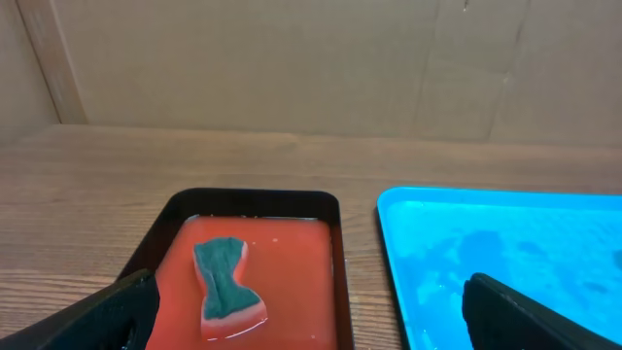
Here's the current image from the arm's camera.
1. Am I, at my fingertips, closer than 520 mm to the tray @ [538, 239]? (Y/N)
Y
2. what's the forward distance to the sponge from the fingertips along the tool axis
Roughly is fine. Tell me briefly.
Approx. 99 mm.
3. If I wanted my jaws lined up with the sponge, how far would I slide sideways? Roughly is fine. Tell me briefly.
Should be 58 mm to the left.
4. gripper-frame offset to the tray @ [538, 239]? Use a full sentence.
Shift 260 mm to the right, 151 mm down and 219 mm forward.
